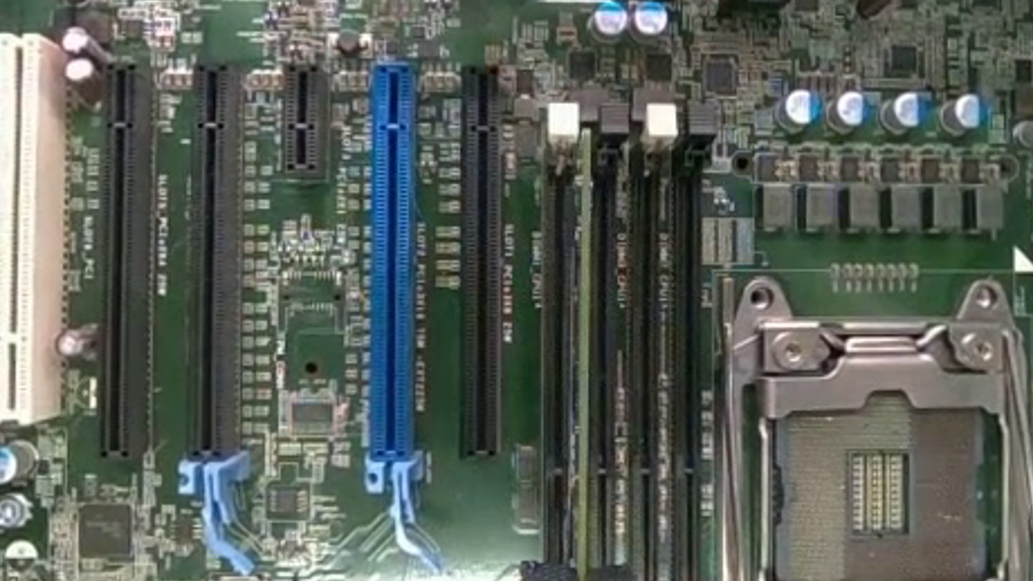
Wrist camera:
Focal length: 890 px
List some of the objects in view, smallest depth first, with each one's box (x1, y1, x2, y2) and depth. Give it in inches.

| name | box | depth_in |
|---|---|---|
| black PCIe slot | [97, 63, 155, 458] | 8.0 |
| black PCIe slot | [460, 67, 503, 458] | 8.0 |
| black PCIe slot | [189, 65, 243, 455] | 8.0 |
| cylindrical capacitor | [588, 0, 629, 43] | 8.1 |
| cylindrical capacitor | [880, 92, 925, 137] | 8.1 |
| cylindrical capacitor | [826, 90, 867, 135] | 8.1 |
| cylindrical capacitor | [939, 94, 984, 137] | 8.2 |

